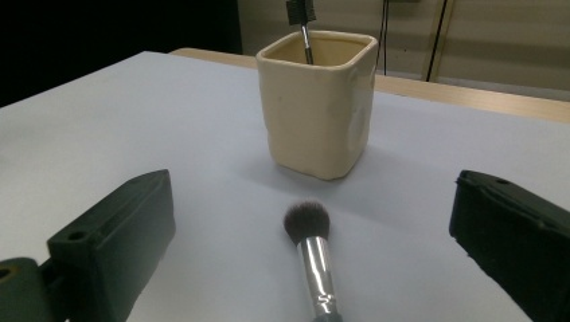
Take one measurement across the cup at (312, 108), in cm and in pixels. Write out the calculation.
Real span ≈ 13.1 cm
Edge pixels: (307, 174), (318, 30)
Apparent span = sqrt((318 - 307)^2 + (174 - 30)^2) = 144 px
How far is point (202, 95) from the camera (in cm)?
43.7
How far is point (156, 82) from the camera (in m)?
0.495
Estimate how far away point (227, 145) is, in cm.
32.8
